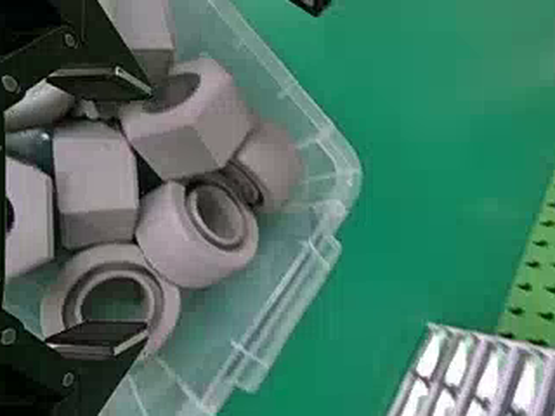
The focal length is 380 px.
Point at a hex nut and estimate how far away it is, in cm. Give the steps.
Position in the image: (202, 130)
Endpoints: (145, 158), (236, 88)
Apparent size = √((236 − 145)² + (158 − 88)²) = 115 px
Physical size ≈ 8.4 cm
Distance from the camera = focal length × physical size / apparent size = 380 × 8.4 / 115 = 27.8 cm
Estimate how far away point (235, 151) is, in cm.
31.1
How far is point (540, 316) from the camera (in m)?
0.615
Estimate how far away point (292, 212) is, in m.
0.355
